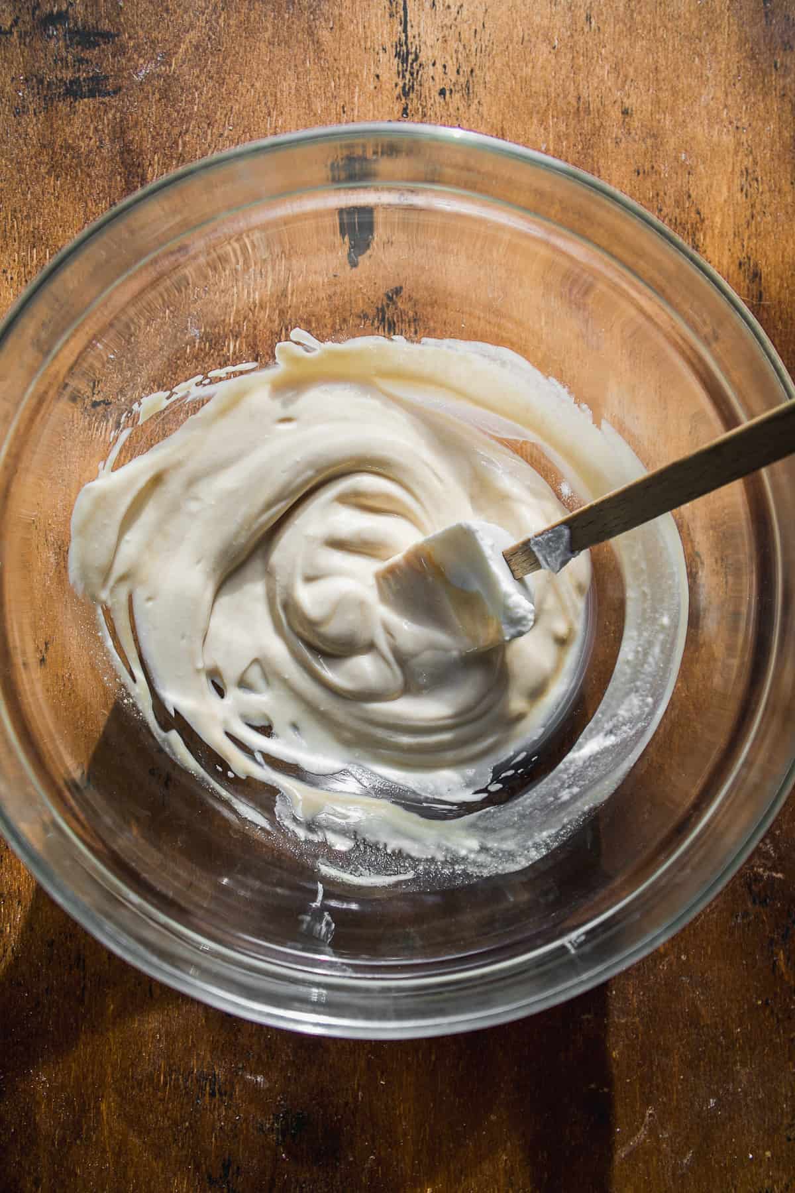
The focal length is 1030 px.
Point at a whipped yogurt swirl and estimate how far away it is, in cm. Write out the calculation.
Position in the image: (308, 600)
Endpoints: (241, 376), (436, 853)
Span in the image = sqrt((436 - 241)^2 + (853 - 376)^2) = 515 px
True span ≈ 15.5 cm
Distance = focal length * true span / span in the image = 1030 * 15.5 / 515 = 31.0 cm
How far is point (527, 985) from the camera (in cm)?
27.5
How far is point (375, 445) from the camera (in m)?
0.31
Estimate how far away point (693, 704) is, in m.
0.29
